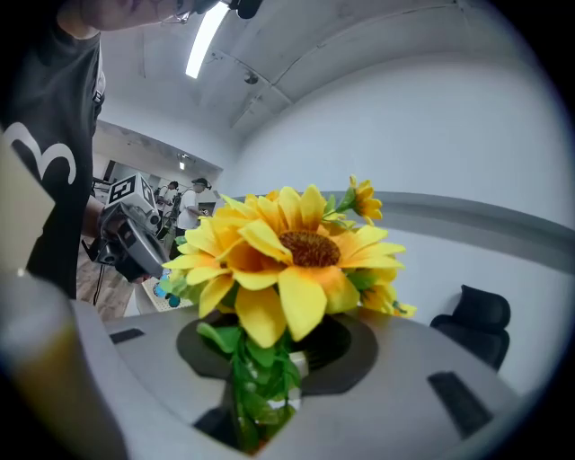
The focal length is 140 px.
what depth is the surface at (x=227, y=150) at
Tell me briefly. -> About 2.59 metres from the camera.
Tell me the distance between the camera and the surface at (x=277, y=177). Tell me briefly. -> Its depth is about 1.34 metres.
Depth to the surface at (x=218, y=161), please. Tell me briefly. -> Somewhere near 2.54 metres.
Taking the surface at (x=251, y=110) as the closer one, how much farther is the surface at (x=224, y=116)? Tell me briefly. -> 0.39 metres.
